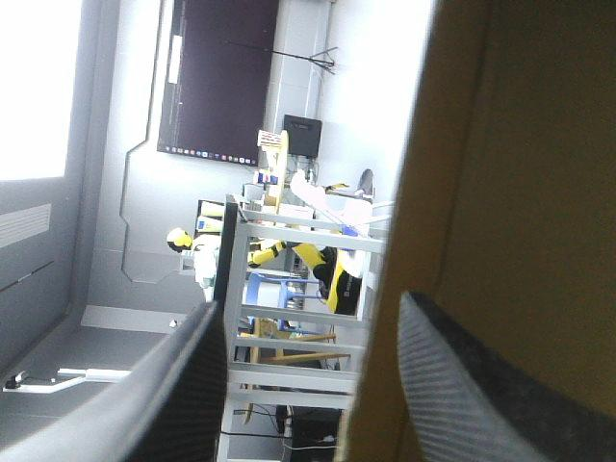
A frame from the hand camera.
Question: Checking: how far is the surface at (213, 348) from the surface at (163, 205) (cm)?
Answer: 576.7 cm

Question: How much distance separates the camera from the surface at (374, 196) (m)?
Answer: 3.552 m

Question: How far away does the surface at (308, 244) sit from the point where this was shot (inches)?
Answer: 146.8 in

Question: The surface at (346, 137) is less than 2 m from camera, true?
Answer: no

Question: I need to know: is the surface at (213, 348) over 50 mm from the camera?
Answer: yes

